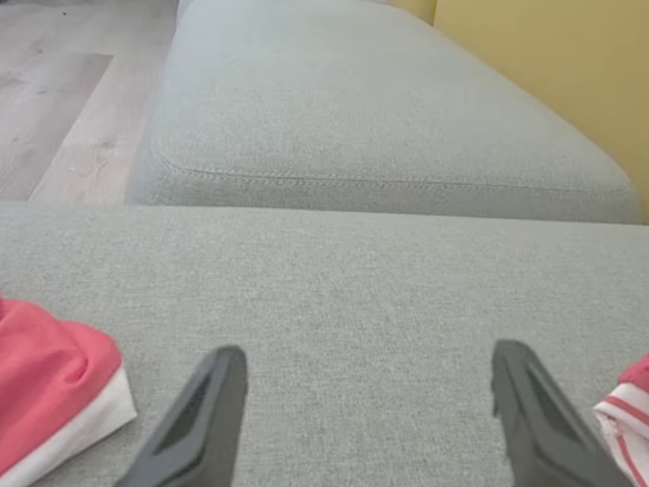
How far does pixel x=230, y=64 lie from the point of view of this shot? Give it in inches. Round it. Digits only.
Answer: 33
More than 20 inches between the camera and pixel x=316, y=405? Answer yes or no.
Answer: No
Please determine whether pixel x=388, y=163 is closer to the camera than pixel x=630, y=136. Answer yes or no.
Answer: Yes
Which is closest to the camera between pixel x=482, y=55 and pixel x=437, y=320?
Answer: pixel x=437, y=320
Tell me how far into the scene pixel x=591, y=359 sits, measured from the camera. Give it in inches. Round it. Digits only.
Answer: 12
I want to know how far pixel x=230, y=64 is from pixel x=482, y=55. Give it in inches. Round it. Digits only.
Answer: 24
